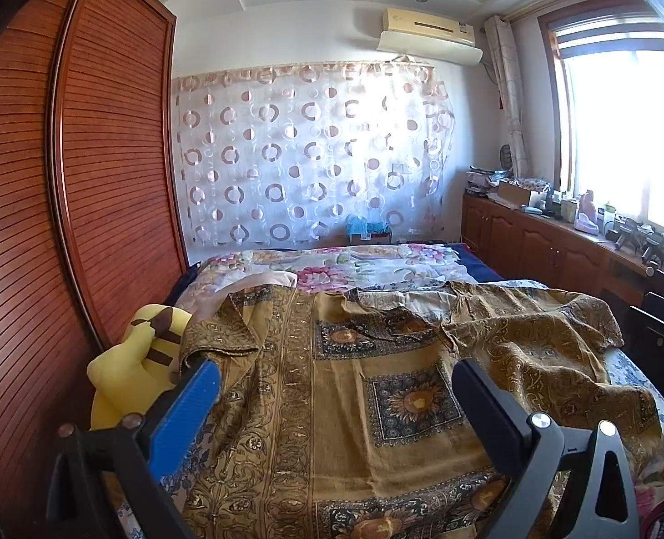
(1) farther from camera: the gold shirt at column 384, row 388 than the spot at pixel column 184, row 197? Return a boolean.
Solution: False
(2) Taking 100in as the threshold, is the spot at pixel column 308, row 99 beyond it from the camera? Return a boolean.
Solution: False
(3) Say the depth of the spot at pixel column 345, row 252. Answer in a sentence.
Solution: The spot at pixel column 345, row 252 is at a depth of 151.0cm.
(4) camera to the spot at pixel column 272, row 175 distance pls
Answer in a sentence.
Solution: From where the picture was taken, the spot at pixel column 272, row 175 is about 201.9cm away.
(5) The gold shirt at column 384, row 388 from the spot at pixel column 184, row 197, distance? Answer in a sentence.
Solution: The direct distance between the gold shirt at column 384, row 388 and the spot at pixel column 184, row 197 works out to 223.0cm.
